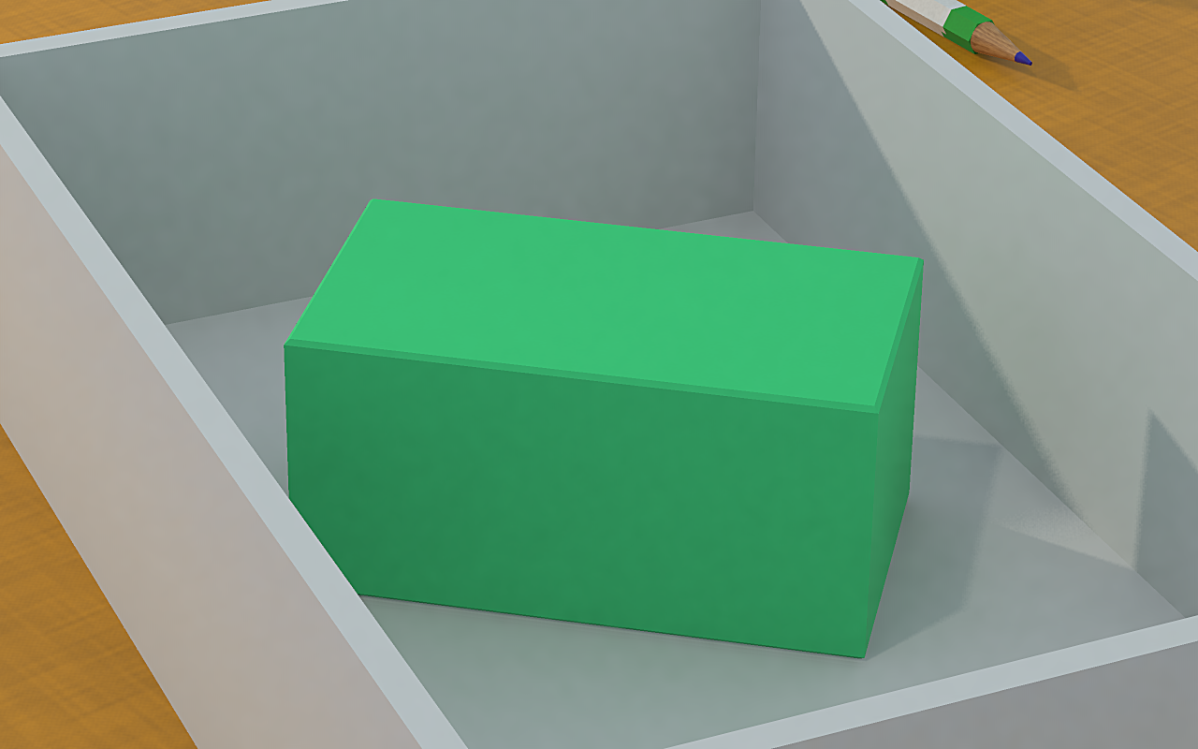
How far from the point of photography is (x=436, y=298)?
2.397 ft

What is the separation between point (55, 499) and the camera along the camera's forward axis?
2.524 feet

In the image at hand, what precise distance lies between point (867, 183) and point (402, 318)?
0.150 metres

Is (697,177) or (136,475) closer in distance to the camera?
(136,475)

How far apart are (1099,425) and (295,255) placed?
19.6cm

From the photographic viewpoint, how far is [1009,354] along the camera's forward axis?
785 millimetres

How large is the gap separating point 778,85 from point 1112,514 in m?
0.158

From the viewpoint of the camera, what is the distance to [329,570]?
61.4 centimetres

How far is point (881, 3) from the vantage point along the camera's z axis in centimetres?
82.2

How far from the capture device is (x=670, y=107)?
86.8 centimetres

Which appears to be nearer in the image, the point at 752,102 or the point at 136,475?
the point at 136,475

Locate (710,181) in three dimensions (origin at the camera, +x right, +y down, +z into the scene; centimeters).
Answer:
(2.7, -4.6, 88.3)

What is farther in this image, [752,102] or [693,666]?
[752,102]

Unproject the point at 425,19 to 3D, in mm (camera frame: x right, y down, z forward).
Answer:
(-39, -79, 830)

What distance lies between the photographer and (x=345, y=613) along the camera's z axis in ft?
1.979

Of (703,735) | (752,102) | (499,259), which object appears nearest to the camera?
(703,735)

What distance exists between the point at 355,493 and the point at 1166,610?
163 mm

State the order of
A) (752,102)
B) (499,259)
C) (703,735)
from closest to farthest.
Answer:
1. (703,735)
2. (499,259)
3. (752,102)

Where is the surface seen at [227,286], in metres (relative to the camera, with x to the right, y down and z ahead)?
(-0.084, -0.020, 0.840)

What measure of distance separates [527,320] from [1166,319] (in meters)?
0.124

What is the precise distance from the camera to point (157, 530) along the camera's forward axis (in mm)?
696

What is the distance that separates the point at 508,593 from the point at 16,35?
31.5 centimetres

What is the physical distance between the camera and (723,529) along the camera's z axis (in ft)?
2.344
